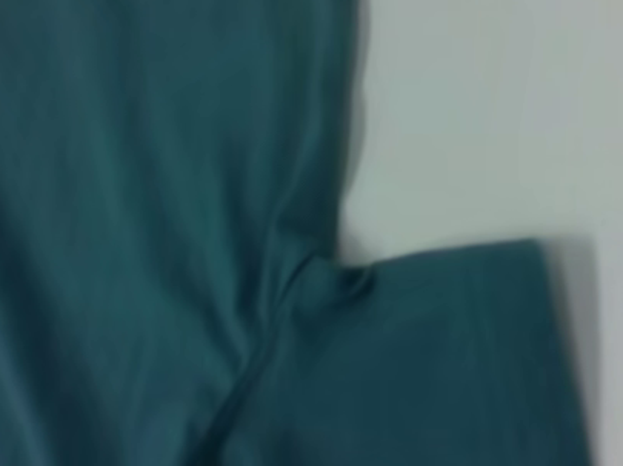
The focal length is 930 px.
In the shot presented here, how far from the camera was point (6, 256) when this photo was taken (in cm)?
37.4

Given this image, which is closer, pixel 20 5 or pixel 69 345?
pixel 69 345

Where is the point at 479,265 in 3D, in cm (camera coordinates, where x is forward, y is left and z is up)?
(26.1, -4.7, -0.9)

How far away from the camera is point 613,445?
22.5 centimetres

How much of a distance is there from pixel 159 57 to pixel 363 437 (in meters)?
0.19

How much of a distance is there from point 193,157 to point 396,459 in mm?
140

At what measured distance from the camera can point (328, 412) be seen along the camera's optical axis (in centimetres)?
26.7

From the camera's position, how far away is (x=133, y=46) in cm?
38.5

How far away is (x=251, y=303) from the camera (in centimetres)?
29.6

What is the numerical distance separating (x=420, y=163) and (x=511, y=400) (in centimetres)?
8.1

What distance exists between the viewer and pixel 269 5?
13.69 inches

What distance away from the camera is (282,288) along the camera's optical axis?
0.949 feet

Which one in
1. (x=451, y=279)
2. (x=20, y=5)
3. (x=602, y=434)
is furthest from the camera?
(x=20, y=5)

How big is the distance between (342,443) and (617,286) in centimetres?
8.7

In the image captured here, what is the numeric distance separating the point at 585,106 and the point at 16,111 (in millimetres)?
255

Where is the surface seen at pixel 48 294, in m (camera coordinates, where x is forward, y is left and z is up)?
(0.352, 0.097, -0.023)

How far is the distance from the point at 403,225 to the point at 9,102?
0.22m

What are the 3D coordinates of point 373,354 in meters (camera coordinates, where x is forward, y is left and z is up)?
(0.267, -0.018, -0.035)

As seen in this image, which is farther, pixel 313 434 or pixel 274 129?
pixel 274 129

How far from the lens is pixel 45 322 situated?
347mm

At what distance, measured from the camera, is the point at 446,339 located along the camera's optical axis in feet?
0.84

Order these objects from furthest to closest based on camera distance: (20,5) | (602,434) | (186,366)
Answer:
(20,5) → (186,366) → (602,434)

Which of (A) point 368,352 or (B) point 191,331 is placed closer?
(A) point 368,352
